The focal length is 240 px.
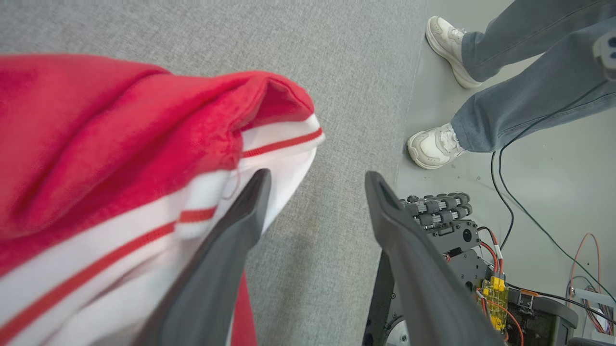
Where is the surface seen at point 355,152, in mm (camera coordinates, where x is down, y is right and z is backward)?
(-10, 37, -177)

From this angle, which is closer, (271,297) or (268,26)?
(271,297)

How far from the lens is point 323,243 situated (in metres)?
0.150

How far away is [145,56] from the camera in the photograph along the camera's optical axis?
116mm

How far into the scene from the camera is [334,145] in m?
0.165

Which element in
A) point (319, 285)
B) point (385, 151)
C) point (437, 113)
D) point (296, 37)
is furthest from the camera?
point (437, 113)

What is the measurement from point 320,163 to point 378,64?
0.369 feet

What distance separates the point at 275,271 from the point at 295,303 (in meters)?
0.024

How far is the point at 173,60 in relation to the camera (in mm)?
121

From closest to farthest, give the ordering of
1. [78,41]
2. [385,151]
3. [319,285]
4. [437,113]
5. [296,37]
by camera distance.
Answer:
[78,41]
[319,285]
[296,37]
[385,151]
[437,113]

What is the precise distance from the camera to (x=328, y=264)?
0.152 metres

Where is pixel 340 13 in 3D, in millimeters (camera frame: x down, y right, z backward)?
(-128, 28, -193)

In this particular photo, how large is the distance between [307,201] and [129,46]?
125mm

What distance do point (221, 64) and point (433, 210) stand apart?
0.384 m

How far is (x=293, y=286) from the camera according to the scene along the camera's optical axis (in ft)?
0.438

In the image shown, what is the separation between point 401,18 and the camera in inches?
8.89

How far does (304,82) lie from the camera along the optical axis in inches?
6.32

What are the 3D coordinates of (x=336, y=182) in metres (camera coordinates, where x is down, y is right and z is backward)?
(0.012, 0.021, -0.163)

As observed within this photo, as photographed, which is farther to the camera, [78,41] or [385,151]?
[385,151]

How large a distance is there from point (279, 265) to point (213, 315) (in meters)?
0.073

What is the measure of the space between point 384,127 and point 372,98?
1.02 inches

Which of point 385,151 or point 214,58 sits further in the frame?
point 385,151

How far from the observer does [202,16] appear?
13.5cm
